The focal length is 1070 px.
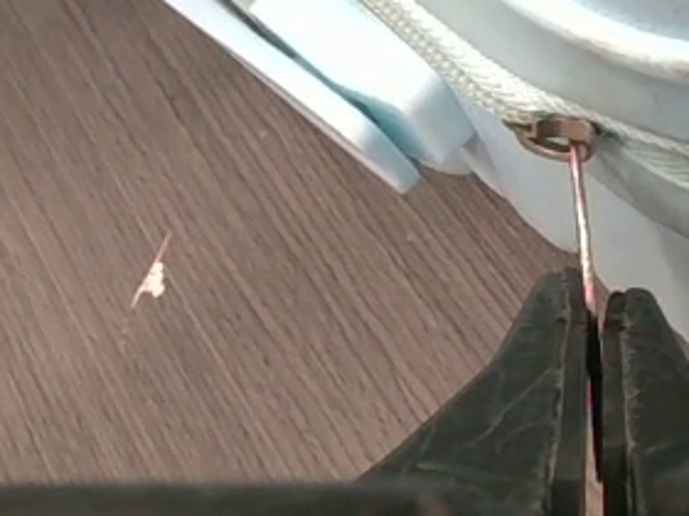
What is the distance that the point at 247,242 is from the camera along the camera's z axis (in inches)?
12.77

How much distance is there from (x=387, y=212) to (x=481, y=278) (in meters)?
0.037

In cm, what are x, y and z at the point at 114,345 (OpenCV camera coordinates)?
(-6.2, 2.4, 32.8)

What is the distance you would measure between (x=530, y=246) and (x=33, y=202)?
164 mm

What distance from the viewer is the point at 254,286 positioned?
1.040 feet

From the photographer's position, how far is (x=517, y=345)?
11.6 centimetres

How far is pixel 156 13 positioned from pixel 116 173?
0.198ft

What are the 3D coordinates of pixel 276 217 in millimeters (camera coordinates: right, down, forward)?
(-18, -12, 323)

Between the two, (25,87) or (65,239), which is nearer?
(65,239)

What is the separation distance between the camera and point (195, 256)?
1.082 feet

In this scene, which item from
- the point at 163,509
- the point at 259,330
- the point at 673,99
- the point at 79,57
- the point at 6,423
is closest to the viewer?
the point at 163,509

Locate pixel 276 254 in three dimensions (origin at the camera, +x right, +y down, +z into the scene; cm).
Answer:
(-1.8, -0.1, 31.8)

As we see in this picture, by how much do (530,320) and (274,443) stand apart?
17.9 centimetres

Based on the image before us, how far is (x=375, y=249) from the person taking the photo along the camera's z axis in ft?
1.001

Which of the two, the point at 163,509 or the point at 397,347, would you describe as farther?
the point at 397,347

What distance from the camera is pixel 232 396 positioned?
0.305 meters

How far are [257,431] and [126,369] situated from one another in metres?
0.047

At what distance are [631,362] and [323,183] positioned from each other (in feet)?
0.723

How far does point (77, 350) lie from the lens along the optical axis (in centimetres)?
33.3

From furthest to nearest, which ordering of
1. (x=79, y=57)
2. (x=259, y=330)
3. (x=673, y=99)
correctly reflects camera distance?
1. (x=79, y=57)
2. (x=259, y=330)
3. (x=673, y=99)

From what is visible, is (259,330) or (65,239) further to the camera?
(65,239)

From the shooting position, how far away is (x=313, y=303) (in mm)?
307

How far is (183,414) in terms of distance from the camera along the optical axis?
30.9 cm
